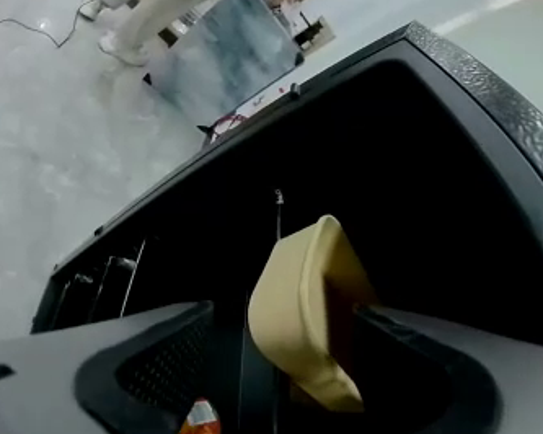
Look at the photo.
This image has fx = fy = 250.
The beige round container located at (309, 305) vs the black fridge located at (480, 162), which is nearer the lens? the black fridge
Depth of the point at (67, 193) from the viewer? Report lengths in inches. 31.0 inches
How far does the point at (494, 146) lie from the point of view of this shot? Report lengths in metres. 0.070 metres
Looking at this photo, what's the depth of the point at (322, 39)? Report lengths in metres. 1.147 metres
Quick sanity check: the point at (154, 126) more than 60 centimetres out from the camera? yes
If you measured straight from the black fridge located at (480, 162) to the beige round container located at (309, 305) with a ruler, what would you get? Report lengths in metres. 0.105 metres
